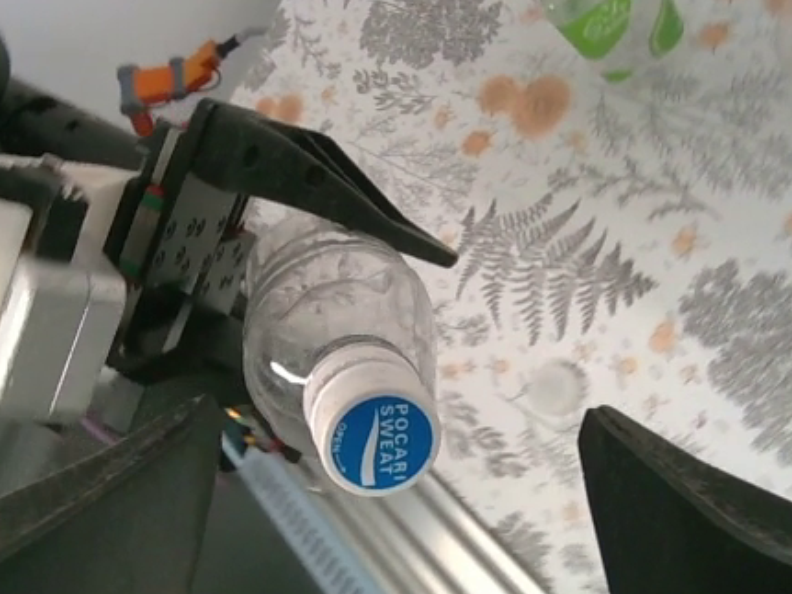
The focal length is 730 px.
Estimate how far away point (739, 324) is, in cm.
40.2
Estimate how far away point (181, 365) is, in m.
0.244
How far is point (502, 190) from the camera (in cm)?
52.2
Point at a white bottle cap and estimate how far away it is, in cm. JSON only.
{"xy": [372, 414], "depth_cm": 16.6}
